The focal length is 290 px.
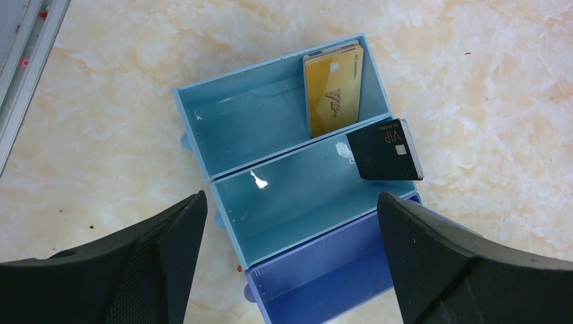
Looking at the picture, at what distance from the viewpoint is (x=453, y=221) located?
14.00 inches

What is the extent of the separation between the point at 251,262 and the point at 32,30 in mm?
286

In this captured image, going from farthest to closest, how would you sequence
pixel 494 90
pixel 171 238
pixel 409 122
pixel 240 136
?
pixel 494 90
pixel 409 122
pixel 240 136
pixel 171 238

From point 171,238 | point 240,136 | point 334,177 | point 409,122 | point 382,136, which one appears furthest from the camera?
point 409,122

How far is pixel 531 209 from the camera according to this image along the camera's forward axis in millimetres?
379

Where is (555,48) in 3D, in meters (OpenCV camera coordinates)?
(0.346, -0.148, 0.379)

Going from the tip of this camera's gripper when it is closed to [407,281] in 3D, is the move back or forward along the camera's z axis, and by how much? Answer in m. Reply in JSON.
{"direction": "back", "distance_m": 0.038}

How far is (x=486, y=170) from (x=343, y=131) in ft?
0.77

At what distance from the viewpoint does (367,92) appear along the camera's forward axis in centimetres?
27.5

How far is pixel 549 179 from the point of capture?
1.258 feet

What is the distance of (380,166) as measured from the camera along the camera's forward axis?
286 mm

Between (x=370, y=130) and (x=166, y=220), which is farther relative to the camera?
(x=370, y=130)

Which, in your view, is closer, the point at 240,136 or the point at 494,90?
the point at 240,136

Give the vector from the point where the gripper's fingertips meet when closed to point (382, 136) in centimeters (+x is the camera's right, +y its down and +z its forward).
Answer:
(8.3, -4.2, 11.5)

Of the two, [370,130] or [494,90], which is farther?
[494,90]

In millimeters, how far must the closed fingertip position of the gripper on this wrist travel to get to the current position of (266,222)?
163

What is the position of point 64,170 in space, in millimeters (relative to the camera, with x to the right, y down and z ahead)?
(-212, 8, 269)

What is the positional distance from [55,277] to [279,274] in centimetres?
27.5

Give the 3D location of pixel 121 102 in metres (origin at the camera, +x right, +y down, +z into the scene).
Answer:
(-0.163, -0.057, 0.277)

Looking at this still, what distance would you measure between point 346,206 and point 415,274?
183mm

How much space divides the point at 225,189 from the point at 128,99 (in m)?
0.13

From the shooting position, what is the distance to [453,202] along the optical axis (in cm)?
35.5

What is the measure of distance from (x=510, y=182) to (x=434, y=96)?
0.507 ft

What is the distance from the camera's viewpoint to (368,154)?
0.968 ft

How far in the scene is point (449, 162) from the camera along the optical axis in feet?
1.16

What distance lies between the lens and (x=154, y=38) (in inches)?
11.09

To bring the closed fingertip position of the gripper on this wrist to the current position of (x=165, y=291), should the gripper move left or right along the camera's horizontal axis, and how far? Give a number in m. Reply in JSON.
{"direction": "left", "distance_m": 0.044}
